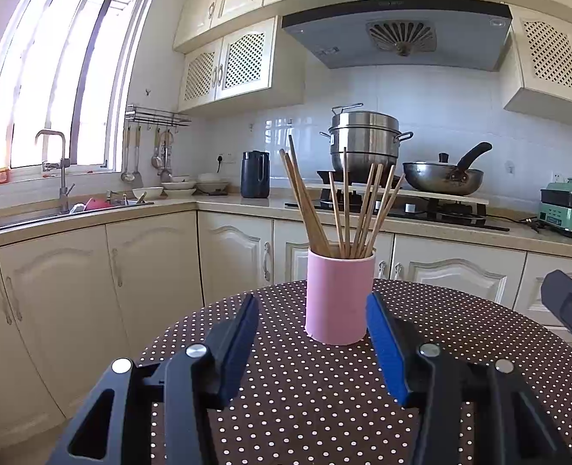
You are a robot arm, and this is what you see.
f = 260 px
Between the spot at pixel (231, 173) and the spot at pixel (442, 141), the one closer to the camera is the spot at pixel (442, 141).
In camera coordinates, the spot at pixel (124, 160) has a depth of 127.7 centimetres.
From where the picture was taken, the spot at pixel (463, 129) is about 97.6 centimetres away.
